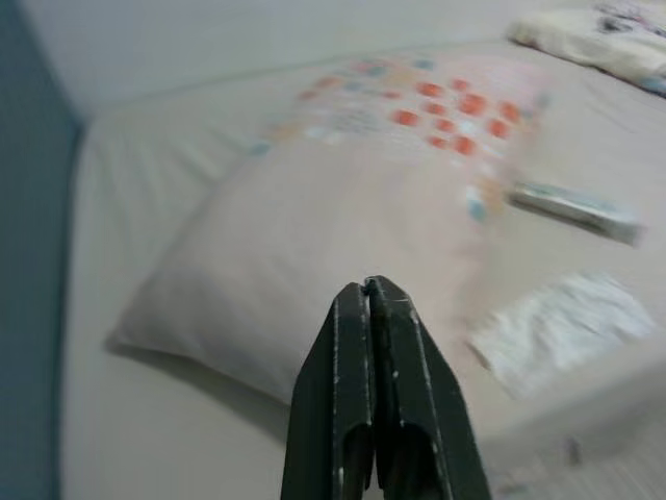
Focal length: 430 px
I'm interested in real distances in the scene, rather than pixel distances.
Calculate the distance from the spot at pixel (465,222) to the spot at pixel (169,186). Answer in a sentence.
The distance is about 53.9 centimeters.

quick q: the spot at pixel (509,104) farther from cam than the spot at pixel (183,179)?
no

depth of the spot at pixel (289,155)
Tell me briefly.
Around 53.8 centimeters.

